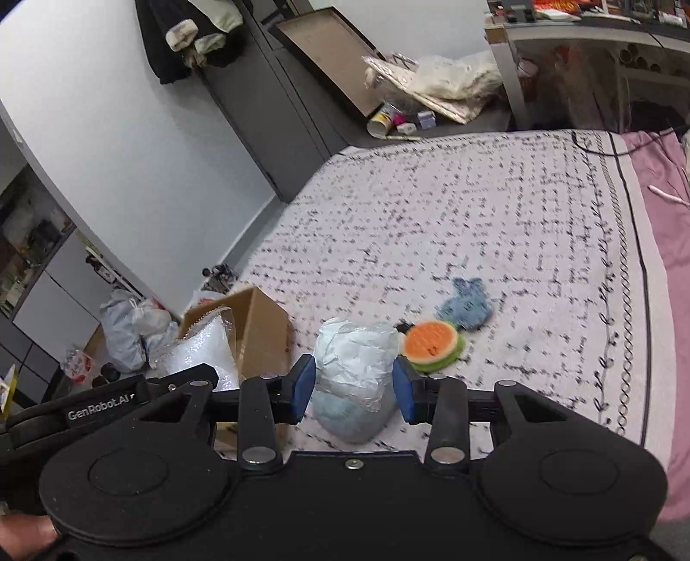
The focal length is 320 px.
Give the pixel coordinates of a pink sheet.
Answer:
[664,225]

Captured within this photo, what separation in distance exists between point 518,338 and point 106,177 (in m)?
1.518

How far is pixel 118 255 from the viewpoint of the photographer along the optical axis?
112.7 cm

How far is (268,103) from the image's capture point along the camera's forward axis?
132.9 centimetres

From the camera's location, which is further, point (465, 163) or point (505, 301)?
point (465, 163)

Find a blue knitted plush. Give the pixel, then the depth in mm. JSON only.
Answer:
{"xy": [466, 304], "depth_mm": 337}

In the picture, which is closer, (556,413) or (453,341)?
(556,413)

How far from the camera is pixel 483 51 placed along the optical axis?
0.701 metres

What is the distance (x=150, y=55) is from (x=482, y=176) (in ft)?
4.779

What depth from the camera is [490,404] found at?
8.4 centimetres

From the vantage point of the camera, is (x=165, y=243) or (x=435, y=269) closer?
(x=435, y=269)

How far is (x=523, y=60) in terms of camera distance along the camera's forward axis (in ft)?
1.910

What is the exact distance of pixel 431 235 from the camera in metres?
0.461

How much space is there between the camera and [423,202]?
526 millimetres

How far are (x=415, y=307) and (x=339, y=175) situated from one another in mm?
447

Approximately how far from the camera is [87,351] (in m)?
1.807

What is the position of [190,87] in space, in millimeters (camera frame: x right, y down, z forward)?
(-832, -1007, 1263)

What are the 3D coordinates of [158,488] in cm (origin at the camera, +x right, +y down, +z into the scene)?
(-3.4, 3.5, 4.0)

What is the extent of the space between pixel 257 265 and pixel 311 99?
96.4 centimetres
